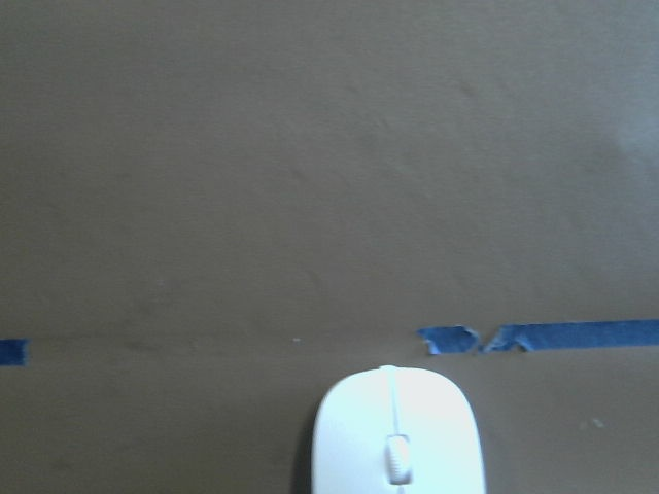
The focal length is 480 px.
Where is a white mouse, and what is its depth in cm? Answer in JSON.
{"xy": [394, 431], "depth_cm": 15.9}
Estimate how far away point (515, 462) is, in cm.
17.9
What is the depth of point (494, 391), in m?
0.18
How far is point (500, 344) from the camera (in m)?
0.18
